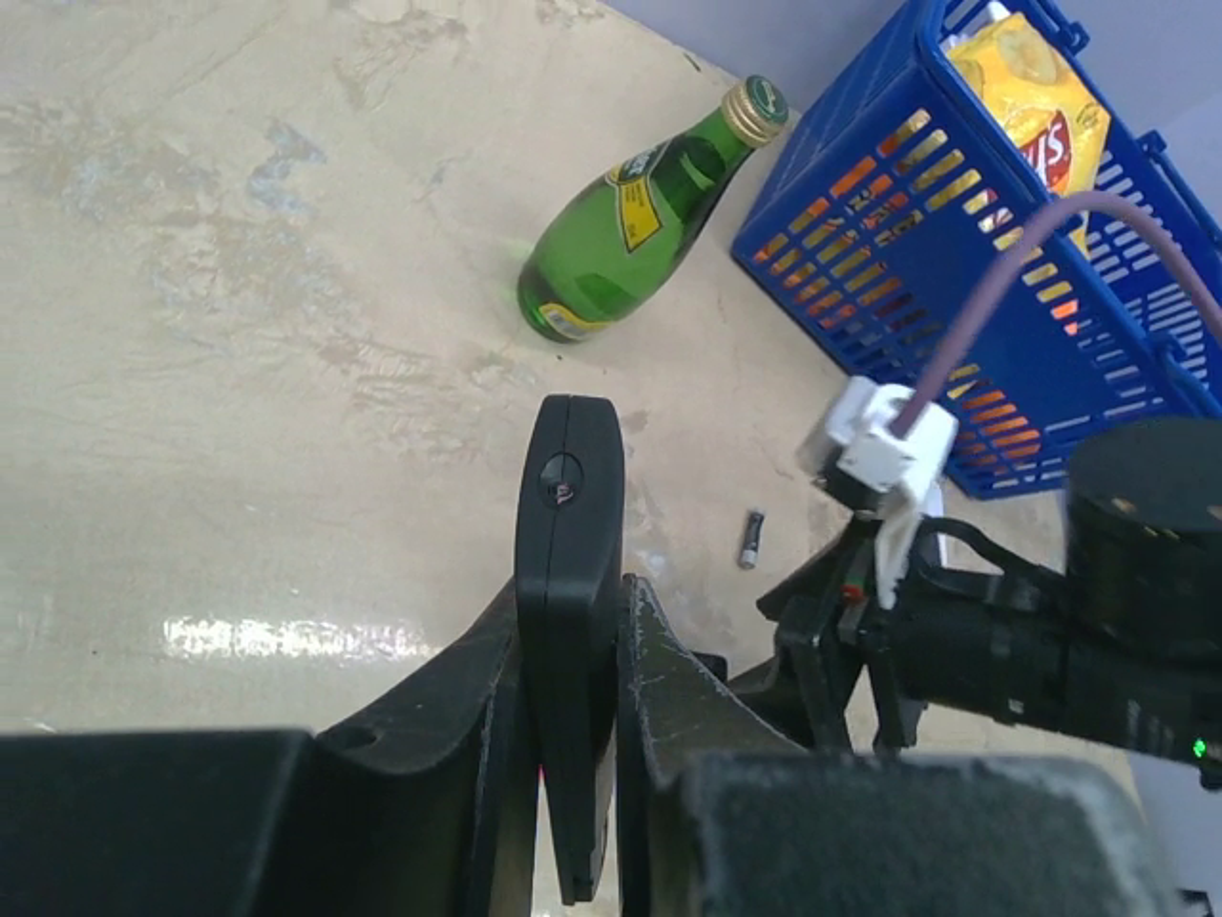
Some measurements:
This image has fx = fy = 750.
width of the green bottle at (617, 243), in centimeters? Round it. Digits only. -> 5
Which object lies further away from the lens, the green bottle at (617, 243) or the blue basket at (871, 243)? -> blue basket
